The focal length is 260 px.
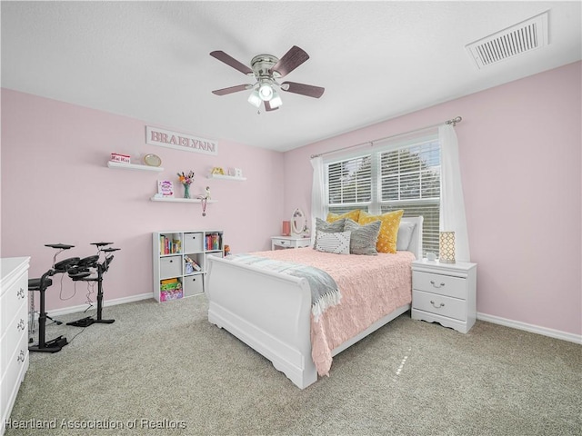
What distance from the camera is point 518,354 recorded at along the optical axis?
2.09 metres

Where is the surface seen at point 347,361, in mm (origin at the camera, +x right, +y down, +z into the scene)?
(435, 1104, 1981)

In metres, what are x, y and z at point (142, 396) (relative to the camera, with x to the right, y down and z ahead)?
(-0.93, 1.11, 1.61)

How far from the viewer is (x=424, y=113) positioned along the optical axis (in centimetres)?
323

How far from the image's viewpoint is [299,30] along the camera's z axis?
6.23 ft

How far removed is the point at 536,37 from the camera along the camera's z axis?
6.43 feet

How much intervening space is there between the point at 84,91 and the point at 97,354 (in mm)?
2647

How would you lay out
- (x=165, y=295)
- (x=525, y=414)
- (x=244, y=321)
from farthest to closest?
1. (x=165, y=295)
2. (x=244, y=321)
3. (x=525, y=414)

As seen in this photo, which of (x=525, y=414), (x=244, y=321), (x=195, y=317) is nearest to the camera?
(x=525, y=414)

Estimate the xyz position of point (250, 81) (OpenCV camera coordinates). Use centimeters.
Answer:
(-41, -138, 262)

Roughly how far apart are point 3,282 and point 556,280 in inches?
159

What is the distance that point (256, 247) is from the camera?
16.0ft

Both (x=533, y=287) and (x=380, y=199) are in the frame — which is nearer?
(x=533, y=287)

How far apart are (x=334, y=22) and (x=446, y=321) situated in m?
2.81

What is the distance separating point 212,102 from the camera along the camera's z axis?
3.05m

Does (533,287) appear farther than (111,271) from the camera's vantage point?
No

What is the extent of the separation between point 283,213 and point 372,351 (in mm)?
3496

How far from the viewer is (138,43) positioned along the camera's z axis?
202 centimetres

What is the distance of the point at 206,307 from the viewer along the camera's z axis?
324 centimetres

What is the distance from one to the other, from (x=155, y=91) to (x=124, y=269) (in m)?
2.28

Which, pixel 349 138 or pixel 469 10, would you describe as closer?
pixel 469 10

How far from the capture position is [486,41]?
6.55ft

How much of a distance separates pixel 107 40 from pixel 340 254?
112 inches
